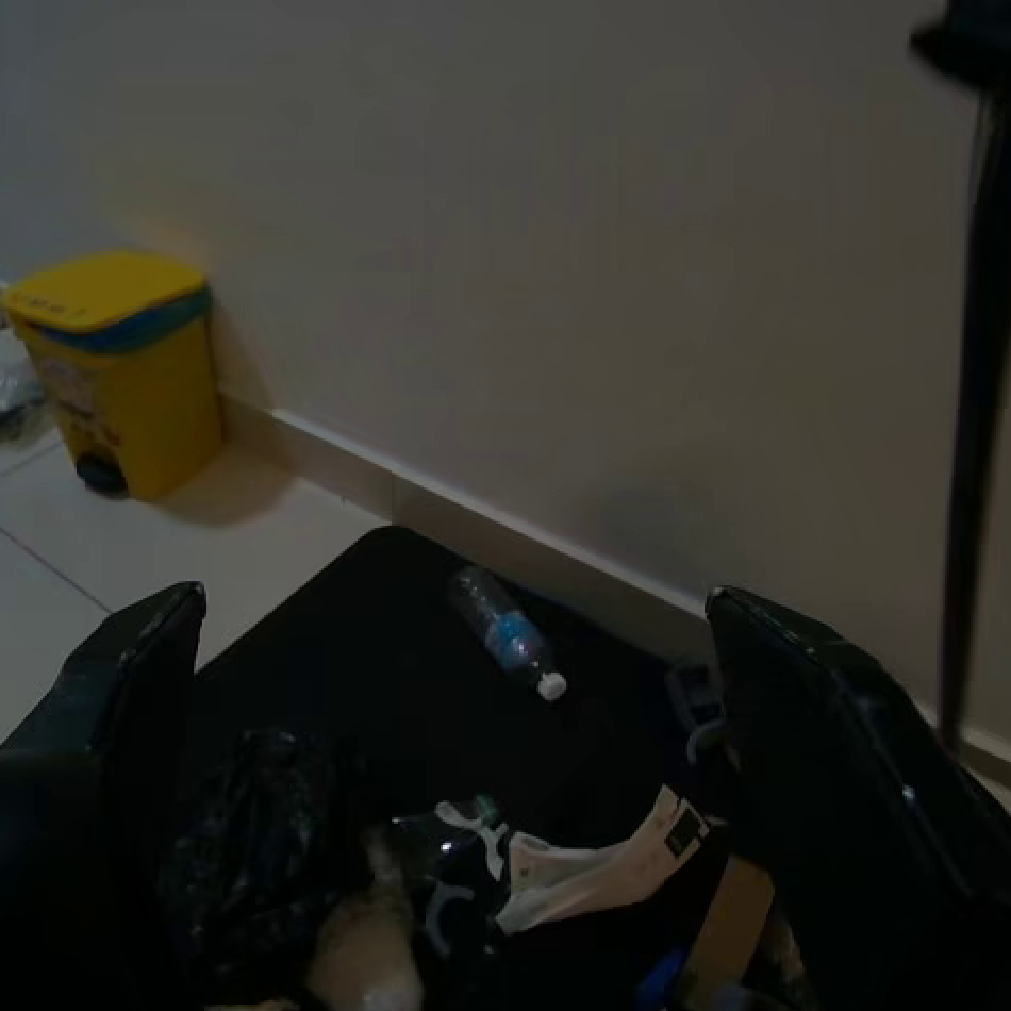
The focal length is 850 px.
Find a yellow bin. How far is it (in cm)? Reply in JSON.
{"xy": [118, 362], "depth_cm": 92.4}
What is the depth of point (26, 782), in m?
0.072
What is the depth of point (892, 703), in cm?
7.8
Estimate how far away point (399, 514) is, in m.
0.982
